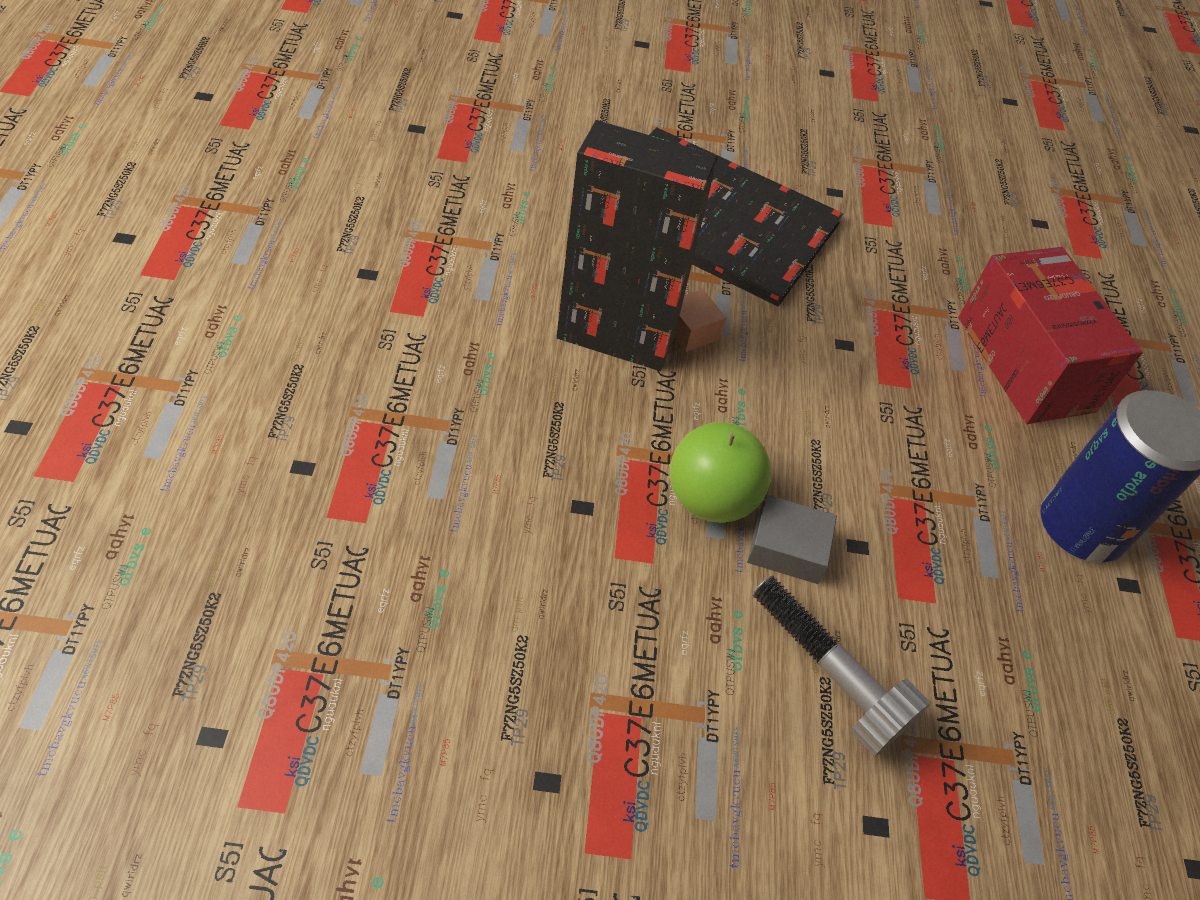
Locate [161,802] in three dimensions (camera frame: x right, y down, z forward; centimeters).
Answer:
(-24.5, 19.7, 58.7)

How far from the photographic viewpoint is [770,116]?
3.432ft

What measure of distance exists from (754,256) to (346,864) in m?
0.577

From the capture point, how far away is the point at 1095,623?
72.7 centimetres

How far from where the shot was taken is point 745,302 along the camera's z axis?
2.891 feet

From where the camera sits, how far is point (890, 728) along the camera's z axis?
618 mm

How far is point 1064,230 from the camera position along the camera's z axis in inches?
38.89

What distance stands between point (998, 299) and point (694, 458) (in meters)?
0.317

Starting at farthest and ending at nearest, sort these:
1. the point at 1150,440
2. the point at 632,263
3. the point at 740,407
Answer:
the point at 740,407 → the point at 632,263 → the point at 1150,440

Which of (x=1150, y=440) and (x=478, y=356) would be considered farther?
(x=478, y=356)

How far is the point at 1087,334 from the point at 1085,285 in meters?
0.056

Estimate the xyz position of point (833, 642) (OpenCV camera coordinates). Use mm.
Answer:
(146, 120, 657)

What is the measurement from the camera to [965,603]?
72.5cm

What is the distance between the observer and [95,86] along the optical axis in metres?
0.958

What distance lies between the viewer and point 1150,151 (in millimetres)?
1083

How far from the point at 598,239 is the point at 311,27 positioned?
50.4 centimetres

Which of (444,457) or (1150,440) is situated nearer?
(1150,440)

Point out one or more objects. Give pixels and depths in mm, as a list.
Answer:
- can [1124,476]: 686 mm
- block [792,539]: 711 mm
